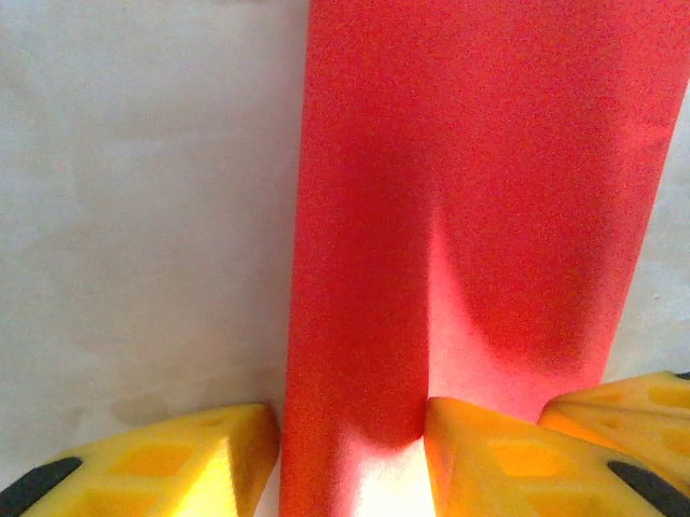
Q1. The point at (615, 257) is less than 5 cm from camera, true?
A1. No

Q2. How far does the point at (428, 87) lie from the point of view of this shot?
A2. Around 7.0 cm

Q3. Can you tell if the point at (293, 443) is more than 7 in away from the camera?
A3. No

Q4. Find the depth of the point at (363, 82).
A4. Around 6.6 cm

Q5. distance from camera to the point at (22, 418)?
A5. Around 7.0 cm

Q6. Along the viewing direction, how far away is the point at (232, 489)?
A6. Around 7.3 cm

